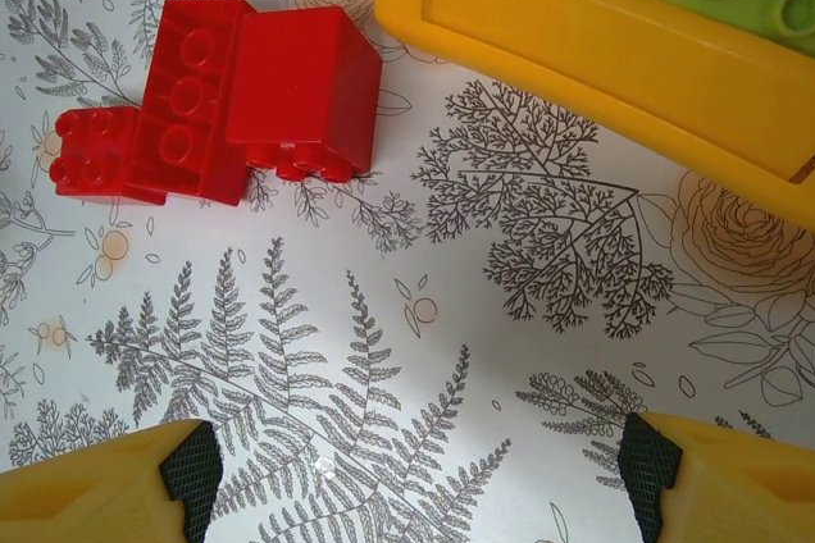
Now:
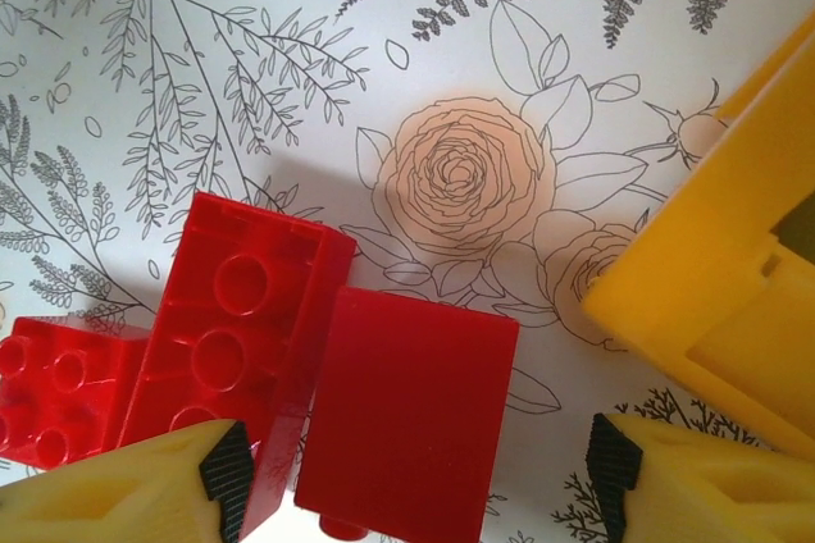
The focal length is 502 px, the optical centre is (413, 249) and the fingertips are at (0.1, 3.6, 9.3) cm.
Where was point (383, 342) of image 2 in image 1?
[268, 38]
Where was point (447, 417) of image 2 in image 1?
[306, 68]
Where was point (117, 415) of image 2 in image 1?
[129, 150]
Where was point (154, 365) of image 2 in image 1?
[147, 109]
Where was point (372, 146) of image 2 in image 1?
out of view
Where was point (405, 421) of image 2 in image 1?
[284, 77]
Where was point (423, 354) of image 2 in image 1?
[290, 38]
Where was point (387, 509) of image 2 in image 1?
[278, 125]
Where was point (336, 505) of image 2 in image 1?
[251, 133]
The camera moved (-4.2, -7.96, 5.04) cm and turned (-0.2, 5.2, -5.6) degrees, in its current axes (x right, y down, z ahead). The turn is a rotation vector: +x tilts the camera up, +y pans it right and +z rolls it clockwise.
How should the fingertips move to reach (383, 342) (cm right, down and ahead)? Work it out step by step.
Same point in image 1: (268, 38)
Lens distortion: small
Corrected for the turn = (268, 38) rotated by (0.2, -5.2, 5.6) degrees = (239, 14)
Shift in y = 14 - 342 = -328 px
Pixels from centre = 14 - 249 = -235 px
Depth = (focal length · move down - pixels from centre · move ahead) / shift = (502 · (-7.96) - (-235) · 5.04) / (-328) = (-3995.92 - (-1184.4)) / (-328) = -2811.52 / (-328) = 8.6 cm
Right of the camera = (x - centre x) · depth / focal length = (383 - 413) · 8.6 / 502 = -0.5 cm
Down from the camera = (y - centre y) · depth / focal length = (342 - 249) · 8.6 / 502 = 1.6 cm
Offset = (right, down, depth) - fingertips = (-0.5, 1.6, 8.6) - (0.1, 3.6, 9.3) = (-0.6, -2.0, -0.7) cm
Between the fingers? no
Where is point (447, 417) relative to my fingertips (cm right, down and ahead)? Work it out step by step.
Same point in image 1: (306, 68)
Lens distortion: small
Corrected for the turn = (306, 68) rotated by (0.2, -5.2, 5.6) degrees = (276, 50)
Shift in y = 50 - 417 = -367 px
Pixels from centre = 50 - 249 = -199 px
Depth = (focal length · move down - pixels from centre · move ahead) / shift = (502 · (-7.96) - (-199) · 5.04) / (-367) = (-3995.92 - (-1002.96)) / (-367) = -2992.96 / (-367) = 8.2 cm
Right of the camera = (x - centre x) · depth / focal length = (447 - 413) · 8.2 / 502 = 0.6 cm
Down from the camera = (y - centre y) · depth / focal length = (417 - 249) · 8.2 / 502 = 2.7 cm
Offset = (right, down, depth) - fingertips = (0.6, 2.7, 8.2) - (0.1, 3.6, 9.3) = (0.5, -0.9, -1.1) cm
Between the fingers? maybe
